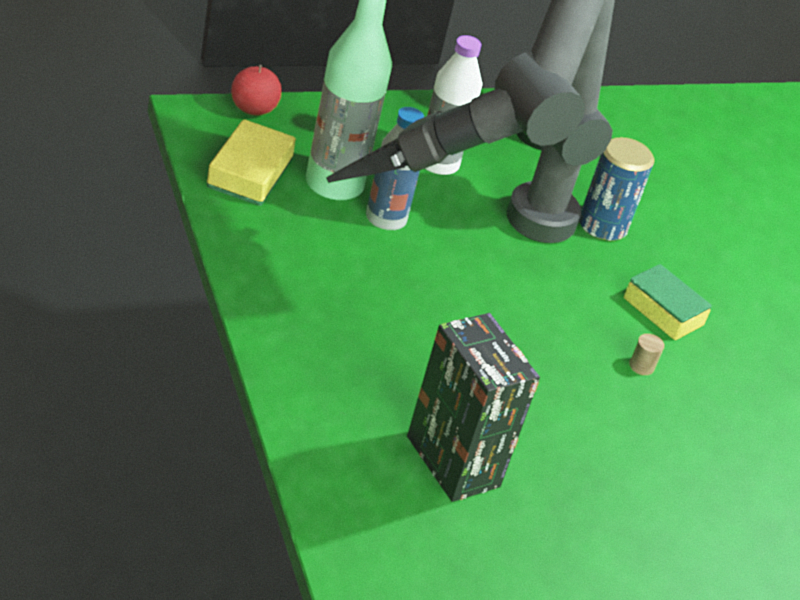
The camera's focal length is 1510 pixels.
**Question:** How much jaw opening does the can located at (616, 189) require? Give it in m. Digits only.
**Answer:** 0.06

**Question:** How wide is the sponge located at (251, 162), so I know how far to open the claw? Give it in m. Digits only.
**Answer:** 0.08

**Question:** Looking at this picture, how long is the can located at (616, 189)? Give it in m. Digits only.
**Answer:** 0.13

